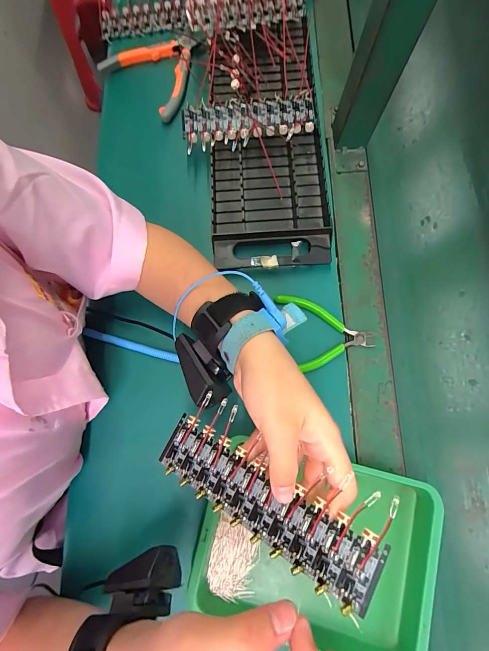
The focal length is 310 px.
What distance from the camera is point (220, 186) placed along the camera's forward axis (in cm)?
40.8

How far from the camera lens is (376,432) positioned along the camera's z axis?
0.343 meters

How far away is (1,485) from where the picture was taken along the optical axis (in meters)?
0.206

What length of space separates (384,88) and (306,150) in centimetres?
11.3

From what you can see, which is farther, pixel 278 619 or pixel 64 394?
pixel 64 394

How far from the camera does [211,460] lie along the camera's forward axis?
237 mm

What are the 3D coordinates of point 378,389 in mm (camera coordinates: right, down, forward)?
(147, 71, 343)

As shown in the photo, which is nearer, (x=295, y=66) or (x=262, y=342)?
(x=262, y=342)

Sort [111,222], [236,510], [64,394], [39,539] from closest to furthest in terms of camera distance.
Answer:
[236,510], [64,394], [111,222], [39,539]

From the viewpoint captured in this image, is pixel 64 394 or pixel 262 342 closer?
pixel 262 342

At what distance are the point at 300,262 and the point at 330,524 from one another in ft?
0.846

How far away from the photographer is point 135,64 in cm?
45.9

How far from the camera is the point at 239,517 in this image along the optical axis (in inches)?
8.49

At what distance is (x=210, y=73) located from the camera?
0.417 m

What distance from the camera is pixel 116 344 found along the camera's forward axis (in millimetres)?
358

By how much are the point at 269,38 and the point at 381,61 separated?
21.0 centimetres

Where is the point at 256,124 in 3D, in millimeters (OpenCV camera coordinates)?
(15, -242, 377)

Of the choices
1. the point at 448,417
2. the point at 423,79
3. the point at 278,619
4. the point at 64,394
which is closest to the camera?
the point at 278,619

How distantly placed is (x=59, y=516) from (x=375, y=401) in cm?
39.4

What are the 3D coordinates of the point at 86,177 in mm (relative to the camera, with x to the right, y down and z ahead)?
(-144, -135, 285)

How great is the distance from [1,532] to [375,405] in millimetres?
335

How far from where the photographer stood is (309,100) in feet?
1.276

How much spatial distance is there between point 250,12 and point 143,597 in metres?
0.665
